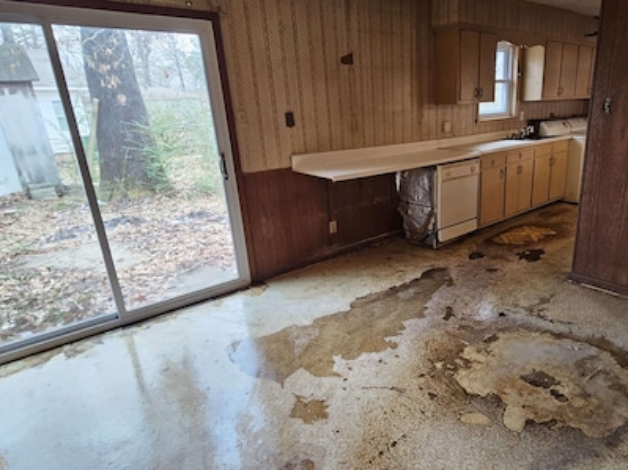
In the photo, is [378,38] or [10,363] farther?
[378,38]

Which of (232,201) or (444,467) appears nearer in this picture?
(444,467)

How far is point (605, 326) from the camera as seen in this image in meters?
2.38

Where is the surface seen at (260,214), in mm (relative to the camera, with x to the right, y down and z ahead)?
(-395, -161, 3494)

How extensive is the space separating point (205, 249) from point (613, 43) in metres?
3.16

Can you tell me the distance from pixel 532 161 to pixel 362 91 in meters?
2.23

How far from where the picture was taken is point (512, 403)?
1876mm

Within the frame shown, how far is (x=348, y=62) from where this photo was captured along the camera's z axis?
3.63 metres

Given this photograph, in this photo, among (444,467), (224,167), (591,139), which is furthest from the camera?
(224,167)

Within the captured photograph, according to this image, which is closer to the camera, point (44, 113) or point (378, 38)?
point (44, 113)

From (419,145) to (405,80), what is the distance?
65 cm

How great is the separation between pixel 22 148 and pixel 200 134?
3.18 feet

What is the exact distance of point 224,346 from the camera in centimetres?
272

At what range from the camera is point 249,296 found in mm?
3380

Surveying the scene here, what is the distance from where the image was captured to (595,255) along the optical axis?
9.20 feet

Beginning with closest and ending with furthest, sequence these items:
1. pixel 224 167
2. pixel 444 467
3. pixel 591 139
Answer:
pixel 444 467, pixel 591 139, pixel 224 167

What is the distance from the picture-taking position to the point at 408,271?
3.52 meters

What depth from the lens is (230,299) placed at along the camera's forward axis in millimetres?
3364

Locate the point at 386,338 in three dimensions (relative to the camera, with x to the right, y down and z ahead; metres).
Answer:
(0.45, 0.64, 2.56)

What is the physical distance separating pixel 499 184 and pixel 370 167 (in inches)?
67.3

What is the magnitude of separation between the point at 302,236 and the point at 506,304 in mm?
1792

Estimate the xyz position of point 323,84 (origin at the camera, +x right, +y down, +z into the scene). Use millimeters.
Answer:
(99, -1243, 3544)

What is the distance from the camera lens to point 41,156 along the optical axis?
8.88 ft
